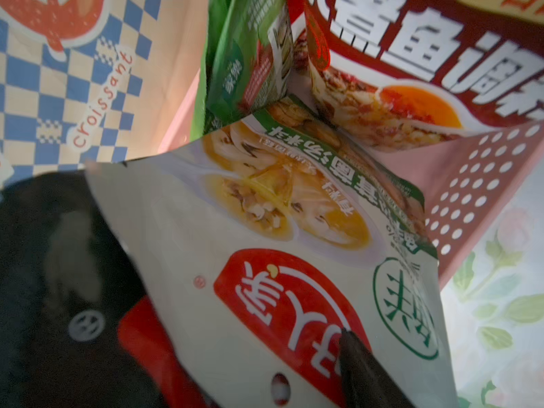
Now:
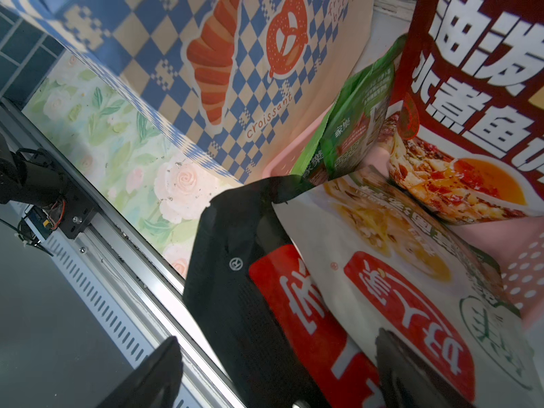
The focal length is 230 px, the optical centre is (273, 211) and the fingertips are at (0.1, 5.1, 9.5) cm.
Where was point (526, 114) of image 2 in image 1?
[452, 18]
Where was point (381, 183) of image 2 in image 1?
[301, 120]
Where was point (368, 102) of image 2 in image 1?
[260, 23]
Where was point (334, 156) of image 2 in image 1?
[239, 116]
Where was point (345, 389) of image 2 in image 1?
out of view
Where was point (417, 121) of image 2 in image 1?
[326, 46]
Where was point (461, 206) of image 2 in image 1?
[397, 136]
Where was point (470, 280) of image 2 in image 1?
[390, 234]
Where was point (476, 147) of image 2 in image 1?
[399, 71]
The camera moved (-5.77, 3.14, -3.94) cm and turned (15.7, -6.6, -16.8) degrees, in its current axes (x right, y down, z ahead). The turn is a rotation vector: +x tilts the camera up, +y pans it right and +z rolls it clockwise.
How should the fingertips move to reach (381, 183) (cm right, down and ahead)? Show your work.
Same point in image 1: (301, 120)
Lens distortion: small
Corrected for the turn = (301, 120) rotated by (-15.7, 6.6, 16.8) degrees = (341, 200)
Shift in x = 341 - 381 = -40 px
Pixels from centre = 341 - 273 = 68 px
Depth = (focal length * move right - pixels from centre * move ahead) / shift = (230 * (-5.77) - 68 * (-3.94)) / (-40) = (-1327.1 - (-267.92)) / (-40) = -1059.18 / (-40) = 26.5 cm
Right of the camera = (x - centre x) * depth / focal length = (381 - 273) * 26.5 / 230 = 12.4 cm
Down from the camera = (y - centre y) * depth / focal length = (183 - 211) * 26.5 / 230 = -3.2 cm
From the fingertips = (right, down, depth) - fingertips = (12.4, -3.2, 26.5) - (0.1, 5.1, 9.5) = (12.3, -8.3, 17.0) cm
Between the fingers? no
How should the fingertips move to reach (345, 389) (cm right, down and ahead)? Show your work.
Same point in image 1: out of view, so can't triangulate
Depth by eye: about 8.9 cm
Right of the camera: about 2.8 cm
Down from the camera: about 6.4 cm
From the fingertips = (right, down, depth) - fingertips = (2.8, 6.4, 8.9) - (0.1, 5.1, 9.5) = (2.7, 1.3, -0.6) cm
Between the fingers? maybe
